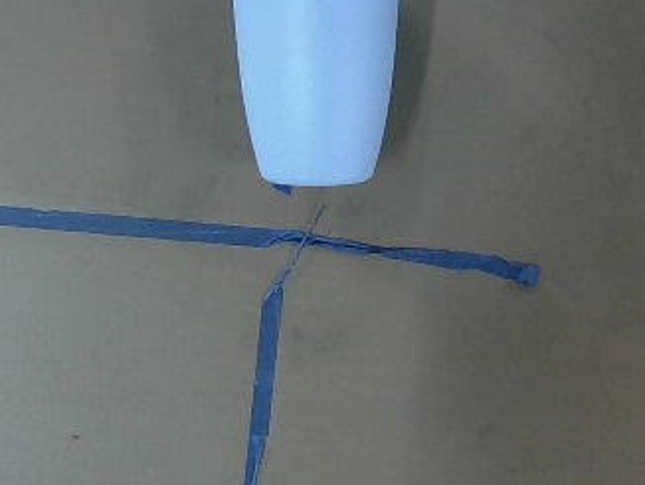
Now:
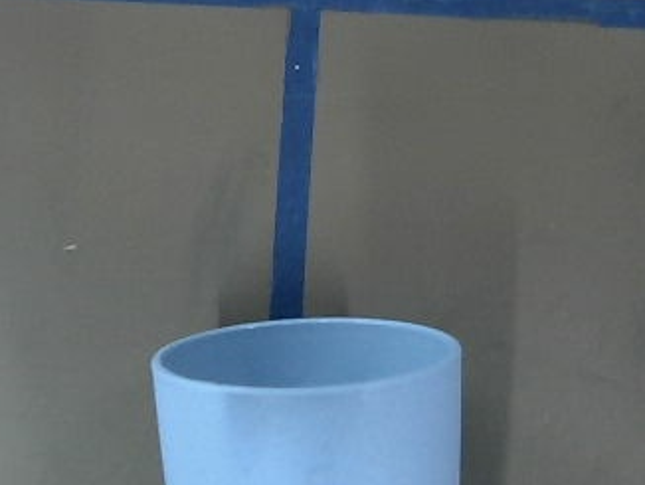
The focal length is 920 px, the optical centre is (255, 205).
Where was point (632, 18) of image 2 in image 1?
out of view
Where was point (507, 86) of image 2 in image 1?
out of view
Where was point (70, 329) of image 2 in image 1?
out of view
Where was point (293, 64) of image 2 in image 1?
out of view
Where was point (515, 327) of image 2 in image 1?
out of view
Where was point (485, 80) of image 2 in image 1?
out of view
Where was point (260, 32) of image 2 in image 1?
out of view
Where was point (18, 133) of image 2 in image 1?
out of view
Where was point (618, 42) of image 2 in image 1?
out of view
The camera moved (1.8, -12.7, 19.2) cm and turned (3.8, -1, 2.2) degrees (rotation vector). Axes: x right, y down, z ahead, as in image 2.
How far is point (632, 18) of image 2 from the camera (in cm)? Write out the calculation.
Same point in image 1: out of view, so can't triangulate
Estimated depth: about 28.1 cm
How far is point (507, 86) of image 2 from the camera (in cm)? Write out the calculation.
Same point in image 1: out of view, so can't triangulate
Estimated depth: about 28.0 cm
